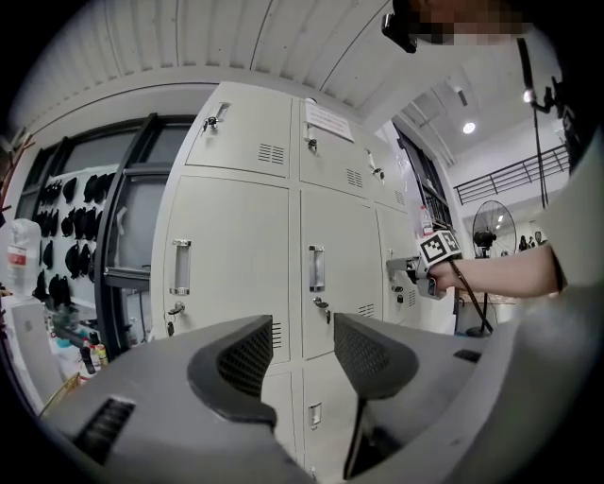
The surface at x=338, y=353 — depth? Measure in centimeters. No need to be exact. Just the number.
10

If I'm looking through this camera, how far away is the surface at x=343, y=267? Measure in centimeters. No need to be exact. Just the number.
37

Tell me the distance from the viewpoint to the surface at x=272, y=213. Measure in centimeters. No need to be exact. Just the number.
32

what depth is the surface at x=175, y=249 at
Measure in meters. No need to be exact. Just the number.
0.22

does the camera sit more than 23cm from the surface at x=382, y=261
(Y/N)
Y

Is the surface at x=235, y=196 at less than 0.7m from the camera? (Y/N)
Y

